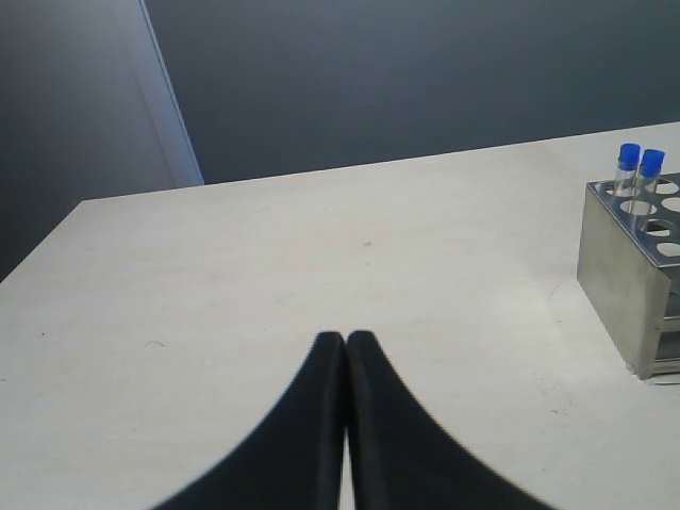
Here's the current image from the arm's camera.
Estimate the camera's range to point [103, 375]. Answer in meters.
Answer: 0.436 m
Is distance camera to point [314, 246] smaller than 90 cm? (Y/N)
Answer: Y
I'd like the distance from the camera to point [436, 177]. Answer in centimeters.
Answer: 65.7 cm
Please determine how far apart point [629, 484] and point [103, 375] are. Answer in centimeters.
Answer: 37.9 cm
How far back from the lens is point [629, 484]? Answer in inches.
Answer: 11.5 in
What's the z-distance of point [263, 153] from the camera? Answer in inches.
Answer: 41.7 in
